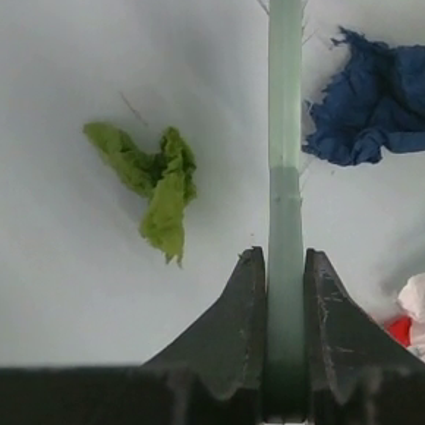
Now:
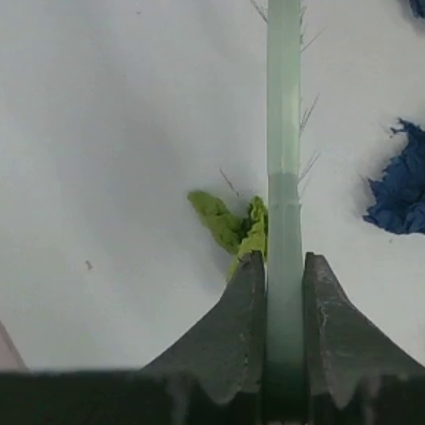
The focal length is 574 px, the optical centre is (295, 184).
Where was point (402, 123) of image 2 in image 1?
[344, 33]
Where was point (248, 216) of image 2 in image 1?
[161, 151]
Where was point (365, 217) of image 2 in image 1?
[304, 147]
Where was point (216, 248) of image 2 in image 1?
[123, 191]
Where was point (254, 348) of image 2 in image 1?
on the gripper
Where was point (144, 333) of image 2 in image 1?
[42, 295]
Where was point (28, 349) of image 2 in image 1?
out of view
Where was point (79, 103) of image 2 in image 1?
out of view
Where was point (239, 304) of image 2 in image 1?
on the gripper
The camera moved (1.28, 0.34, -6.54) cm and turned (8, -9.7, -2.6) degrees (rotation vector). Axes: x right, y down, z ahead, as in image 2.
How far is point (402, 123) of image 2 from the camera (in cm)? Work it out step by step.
Match in image 1: (344, 33)
Lens distortion: small
Corrected for the turn = (344, 33) rotated by (-8, 9.7, 2.6) degrees = (447, 118)
Parallax in x = 447 − 402 = 45 px
Pixels from centre = 447 − 295 = 152 px
Depth = (focal length × move right − pixels from centre × move ahead) ÷ parallax = (574 × 1.28 − 152 × (-6.54)) ÷ 45 = (734.72 − (-994.08)) ÷ 45 = 1728.8 ÷ 45 = 38.4 cm
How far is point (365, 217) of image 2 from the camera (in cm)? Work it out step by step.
Match in image 1: (304, 147)
Lens distortion: small
Corrected for the turn = (304, 147) rotated by (-8, 9.7, 2.6) degrees = (402, 230)
Parallax in x = 402 − 365 = 37 px
Pixels from centre = 402 − 295 = 107 px
Depth = (focal length × move right − pixels from centre × move ahead) ÷ parallax = (574 × 1.28 − 107 × (-6.54)) ÷ 37 = (734.72 − (-699.78)) ÷ 37 = 1434.5 ÷ 37 = 38.8 cm
